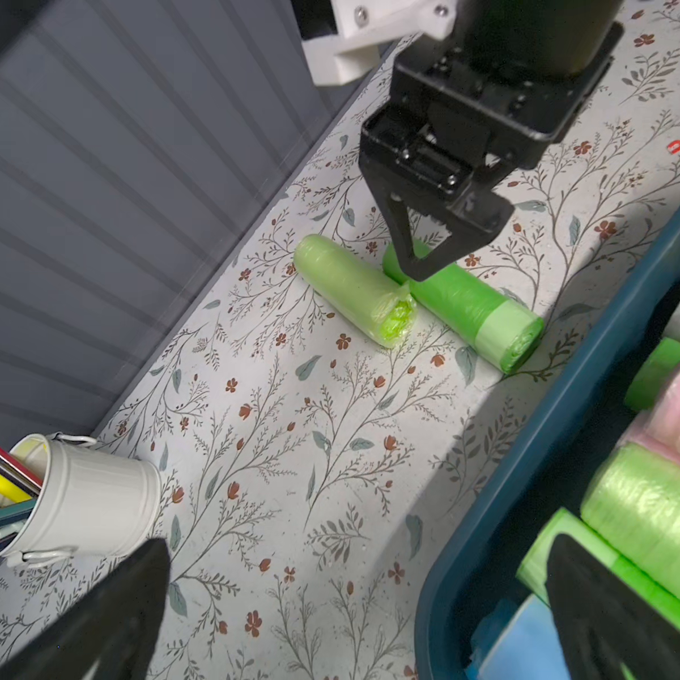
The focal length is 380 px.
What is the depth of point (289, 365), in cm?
39.9
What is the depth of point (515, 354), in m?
0.276
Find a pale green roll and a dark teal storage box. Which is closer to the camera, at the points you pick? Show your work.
Pale green roll: pixel (375, 303), depth: about 32.0 cm
Dark teal storage box: pixel (515, 497), depth: about 22.2 cm
Compare the depths: 22.2 < 32.0
Closer: dark teal storage box
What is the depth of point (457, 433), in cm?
29.4
